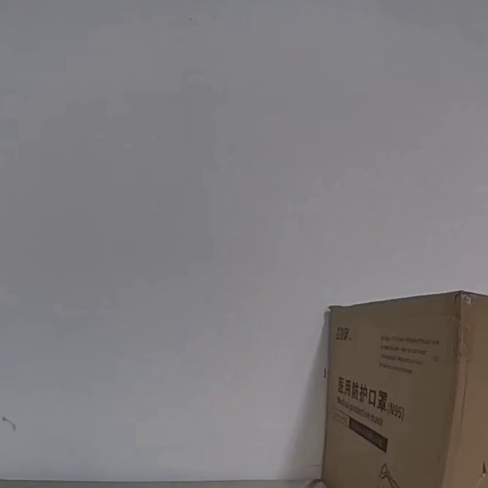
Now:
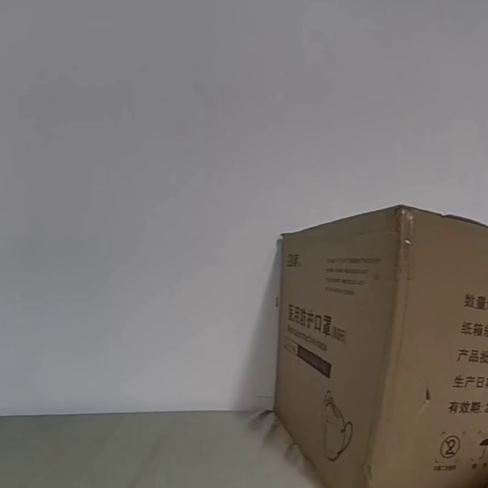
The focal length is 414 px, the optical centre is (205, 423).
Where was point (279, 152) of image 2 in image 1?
[326, 226]
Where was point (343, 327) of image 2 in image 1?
[400, 403]
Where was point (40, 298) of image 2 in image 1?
[94, 366]
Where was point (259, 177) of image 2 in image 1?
[307, 251]
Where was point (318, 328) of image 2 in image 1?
[372, 403]
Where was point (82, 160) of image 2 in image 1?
[137, 230]
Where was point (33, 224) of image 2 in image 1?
[88, 292]
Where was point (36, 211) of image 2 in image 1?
[91, 279]
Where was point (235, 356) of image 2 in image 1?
[284, 426]
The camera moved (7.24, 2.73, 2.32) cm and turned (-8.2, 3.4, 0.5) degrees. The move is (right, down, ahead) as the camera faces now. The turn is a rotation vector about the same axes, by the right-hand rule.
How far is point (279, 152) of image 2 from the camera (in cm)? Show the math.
Same point in image 1: (326, 226)
Lens distortion: too large to triangulate
Depth by eye ≈ 95.6 cm
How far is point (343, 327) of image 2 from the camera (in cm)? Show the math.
Same point in image 1: (400, 403)
Lens distortion: too large to triangulate
Depth by eye ≈ 68.5 cm
